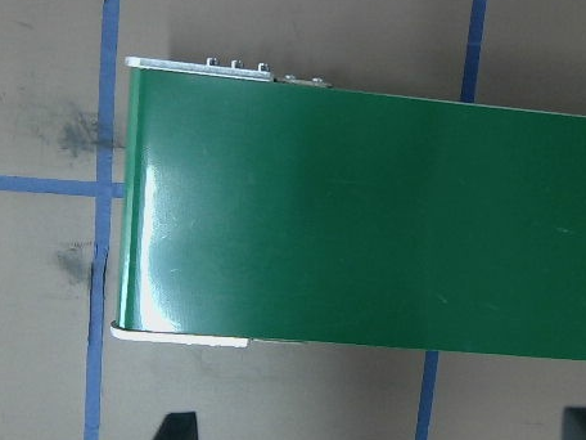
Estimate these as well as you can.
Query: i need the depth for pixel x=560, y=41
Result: 0.401 meters.
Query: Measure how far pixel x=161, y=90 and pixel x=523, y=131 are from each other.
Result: 0.210 meters.
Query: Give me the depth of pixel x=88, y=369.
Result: 0.434 meters.
